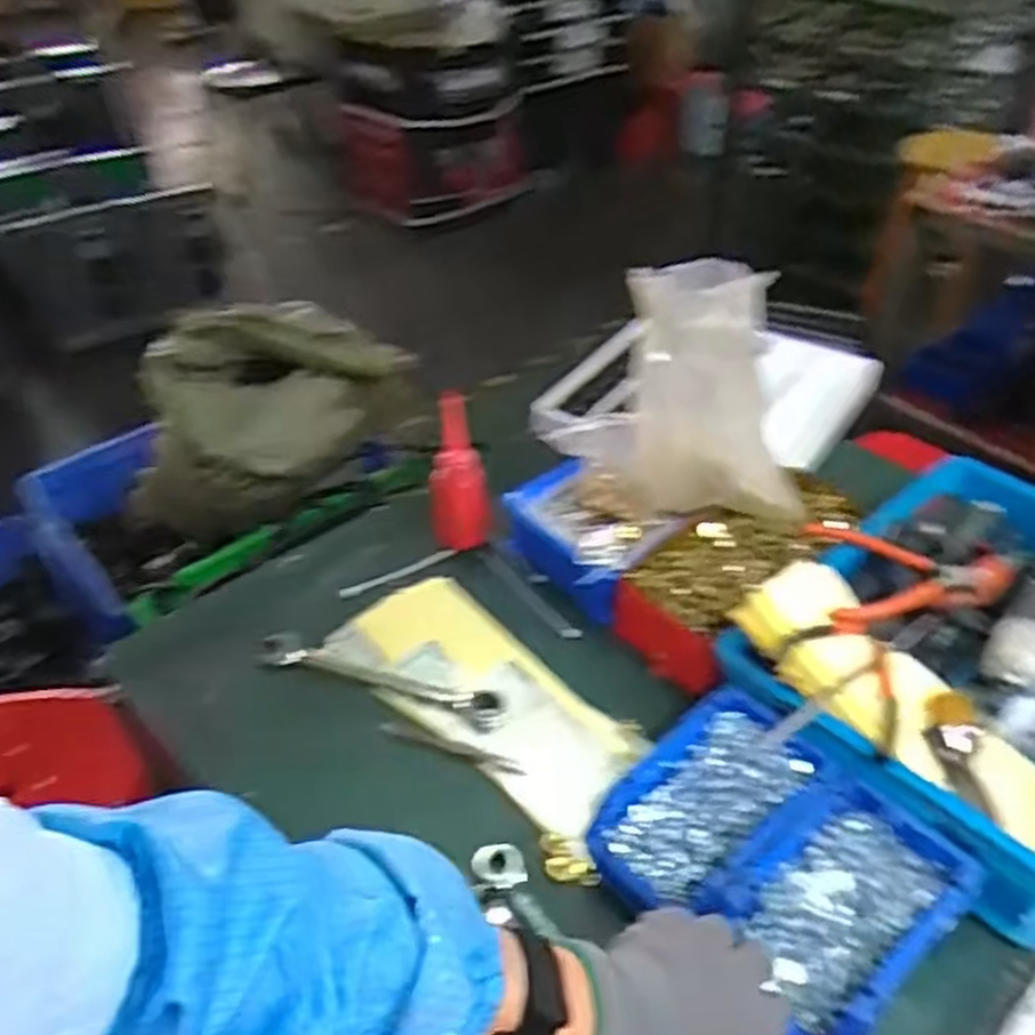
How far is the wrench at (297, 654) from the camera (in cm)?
75.6
